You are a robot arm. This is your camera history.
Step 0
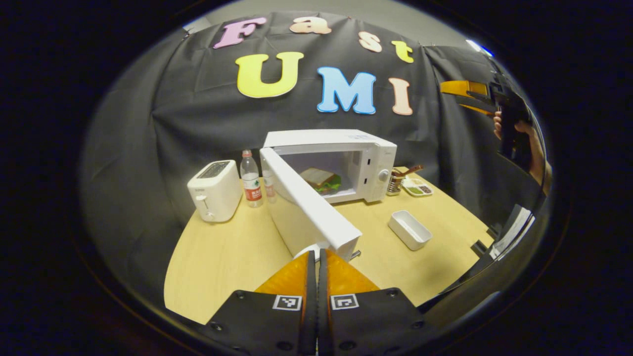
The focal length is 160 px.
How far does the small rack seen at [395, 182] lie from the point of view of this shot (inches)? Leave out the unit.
25.6
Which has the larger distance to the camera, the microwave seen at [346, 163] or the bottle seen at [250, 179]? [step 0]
microwave
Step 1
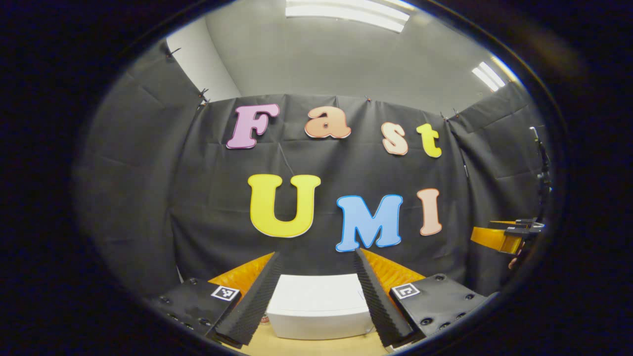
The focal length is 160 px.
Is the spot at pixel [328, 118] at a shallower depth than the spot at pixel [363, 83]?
Yes.
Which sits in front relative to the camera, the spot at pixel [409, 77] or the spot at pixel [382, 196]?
spot at pixel [382, 196]
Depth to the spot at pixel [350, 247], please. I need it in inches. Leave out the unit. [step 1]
27.0
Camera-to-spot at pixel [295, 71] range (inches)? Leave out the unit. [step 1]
68.4
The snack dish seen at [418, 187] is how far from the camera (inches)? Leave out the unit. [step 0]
28.4
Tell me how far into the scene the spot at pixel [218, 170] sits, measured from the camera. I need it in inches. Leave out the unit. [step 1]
28.2
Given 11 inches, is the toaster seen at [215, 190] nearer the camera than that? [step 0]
No.
